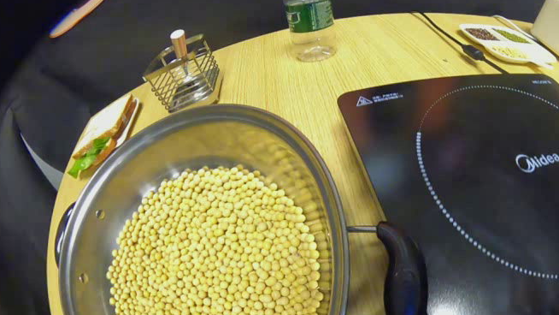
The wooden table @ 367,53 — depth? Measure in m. 0.358m.
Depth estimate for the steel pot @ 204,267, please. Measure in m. Roughly 0.198m from the viewpoint.
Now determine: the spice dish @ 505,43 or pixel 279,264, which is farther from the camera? That's the spice dish @ 505,43.
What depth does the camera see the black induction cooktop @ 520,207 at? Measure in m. I'd estimate 0.115m.
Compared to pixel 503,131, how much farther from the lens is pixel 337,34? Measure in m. Pixel 337,34 sits 0.273m further back.
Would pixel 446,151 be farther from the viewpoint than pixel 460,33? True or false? False.
